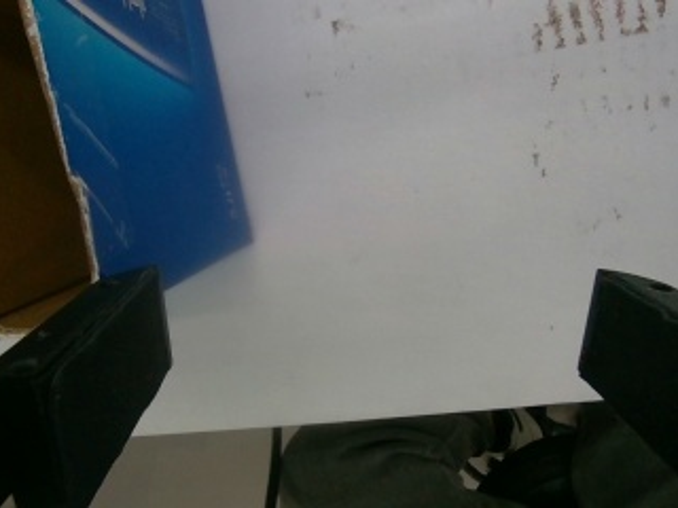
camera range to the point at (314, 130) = 29 cm
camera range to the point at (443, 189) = 29 cm
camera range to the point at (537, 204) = 29 cm
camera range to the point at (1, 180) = 22 cm
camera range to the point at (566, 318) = 30 cm
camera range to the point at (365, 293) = 31 cm
